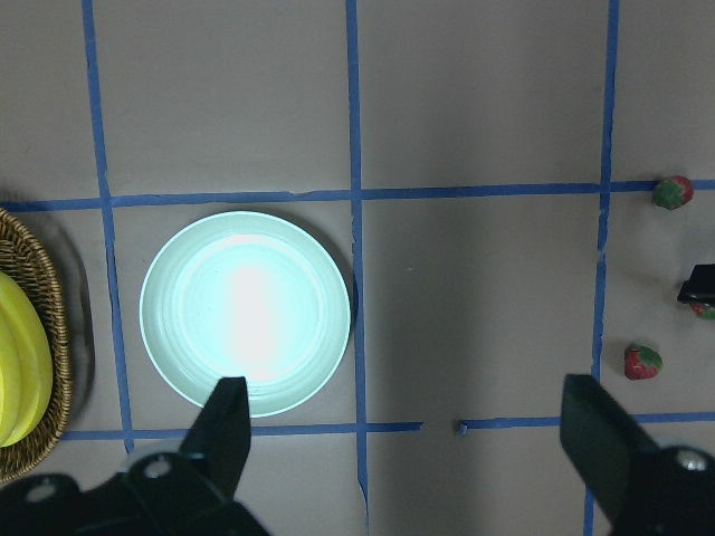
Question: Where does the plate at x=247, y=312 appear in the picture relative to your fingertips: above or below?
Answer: above

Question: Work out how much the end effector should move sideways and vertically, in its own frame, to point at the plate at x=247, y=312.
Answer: 134 millimeters to the left, 77 millimeters down

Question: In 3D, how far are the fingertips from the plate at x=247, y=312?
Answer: 368 millimeters

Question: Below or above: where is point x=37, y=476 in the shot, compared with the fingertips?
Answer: below

